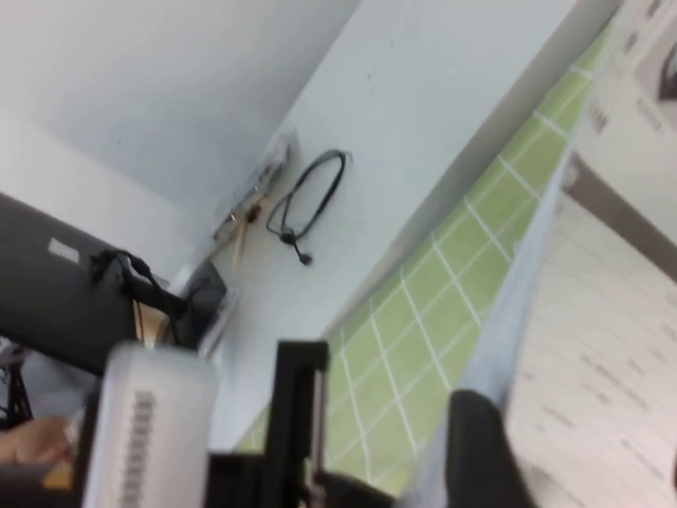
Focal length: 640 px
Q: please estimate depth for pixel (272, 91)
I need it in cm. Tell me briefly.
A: Its depth is about 124.3 centimeters.
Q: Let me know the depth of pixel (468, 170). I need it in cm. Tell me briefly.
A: Roughly 57.8 centimeters from the viewpoint.
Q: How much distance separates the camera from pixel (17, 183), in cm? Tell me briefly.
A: The camera is 132.3 centimeters from pixel (17, 183).
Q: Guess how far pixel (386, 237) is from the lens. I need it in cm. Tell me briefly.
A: Depth: 60.3 centimeters.
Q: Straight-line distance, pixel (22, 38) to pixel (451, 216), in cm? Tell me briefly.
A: About 97.2 centimeters.
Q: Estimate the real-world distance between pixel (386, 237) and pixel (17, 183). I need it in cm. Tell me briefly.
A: They're about 101.3 centimeters apart.
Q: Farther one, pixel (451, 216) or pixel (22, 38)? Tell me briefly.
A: The more distant is pixel (22, 38).
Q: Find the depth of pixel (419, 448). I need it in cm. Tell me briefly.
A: 41.0 centimeters.
